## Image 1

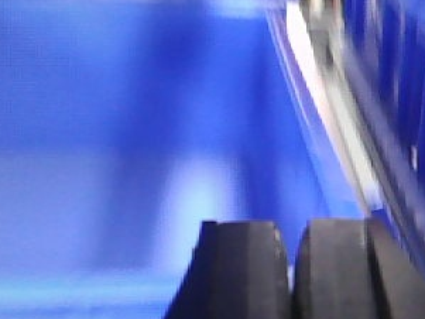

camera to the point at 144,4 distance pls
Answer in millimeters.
About 632mm

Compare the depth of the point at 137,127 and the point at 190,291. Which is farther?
The point at 137,127

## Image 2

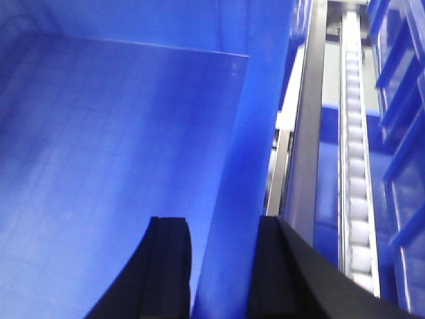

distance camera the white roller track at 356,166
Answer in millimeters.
About 468mm

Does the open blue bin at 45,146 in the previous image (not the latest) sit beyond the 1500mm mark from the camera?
No

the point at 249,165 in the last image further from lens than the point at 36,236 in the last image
No

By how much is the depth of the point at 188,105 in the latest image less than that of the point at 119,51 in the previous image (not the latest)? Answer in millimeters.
333mm

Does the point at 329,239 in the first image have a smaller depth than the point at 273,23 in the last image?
Yes

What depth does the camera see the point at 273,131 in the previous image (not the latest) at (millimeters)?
About 576mm

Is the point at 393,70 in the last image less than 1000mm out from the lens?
Yes

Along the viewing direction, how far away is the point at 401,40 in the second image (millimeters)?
About 466mm

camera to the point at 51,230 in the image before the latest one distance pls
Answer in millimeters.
About 585mm

